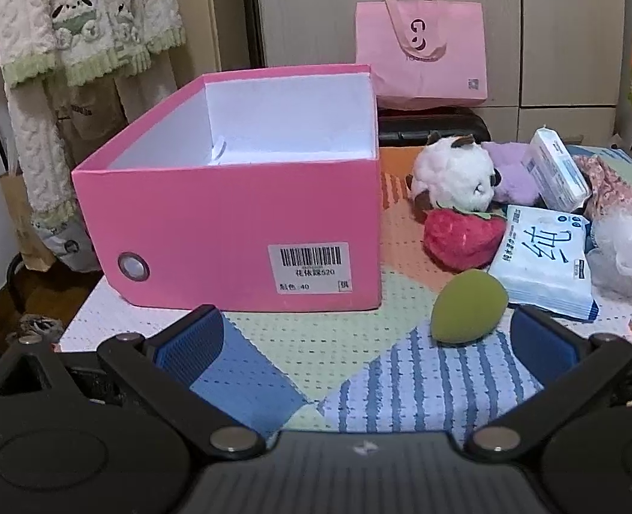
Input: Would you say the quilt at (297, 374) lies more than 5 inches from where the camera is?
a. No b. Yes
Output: b
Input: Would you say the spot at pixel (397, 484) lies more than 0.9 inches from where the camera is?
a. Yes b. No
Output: a
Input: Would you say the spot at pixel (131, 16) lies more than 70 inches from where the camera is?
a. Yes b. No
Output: b
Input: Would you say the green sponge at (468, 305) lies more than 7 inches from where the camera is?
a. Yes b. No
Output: a
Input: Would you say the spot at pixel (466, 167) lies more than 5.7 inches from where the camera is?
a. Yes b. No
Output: a
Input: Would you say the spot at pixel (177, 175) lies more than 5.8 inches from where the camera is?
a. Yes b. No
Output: a
